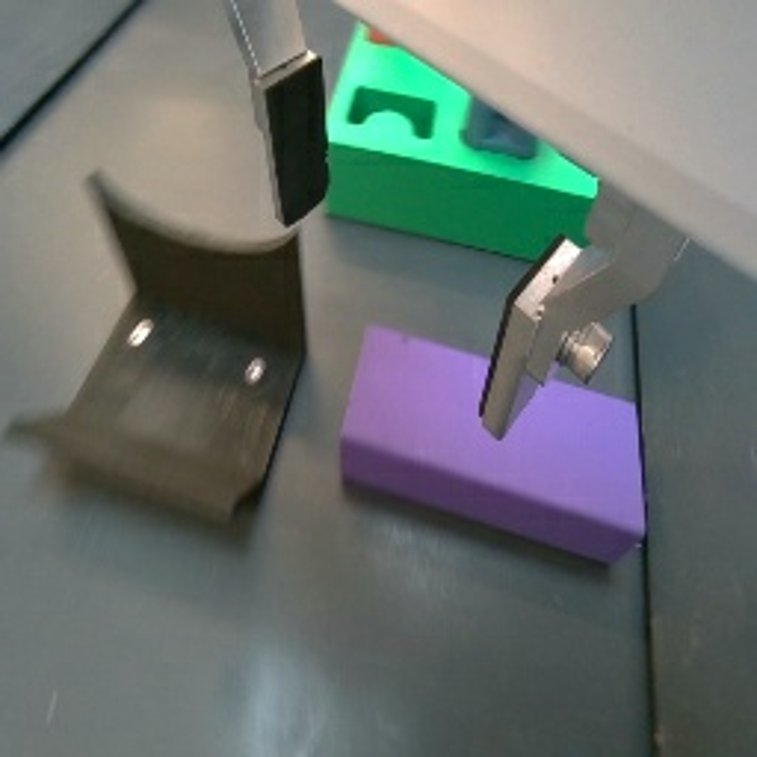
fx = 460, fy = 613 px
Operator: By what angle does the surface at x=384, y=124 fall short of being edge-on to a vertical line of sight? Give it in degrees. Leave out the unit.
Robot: 89
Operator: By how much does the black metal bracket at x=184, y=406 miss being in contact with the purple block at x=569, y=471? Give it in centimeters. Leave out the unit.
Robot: 4
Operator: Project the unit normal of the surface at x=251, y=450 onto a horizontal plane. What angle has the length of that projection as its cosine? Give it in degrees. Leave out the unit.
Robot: 89
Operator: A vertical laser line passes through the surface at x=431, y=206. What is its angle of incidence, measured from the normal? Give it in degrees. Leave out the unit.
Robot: 89
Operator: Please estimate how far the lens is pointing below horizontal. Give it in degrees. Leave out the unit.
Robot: 55
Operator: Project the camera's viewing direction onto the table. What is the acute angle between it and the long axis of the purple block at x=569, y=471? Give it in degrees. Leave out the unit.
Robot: 81
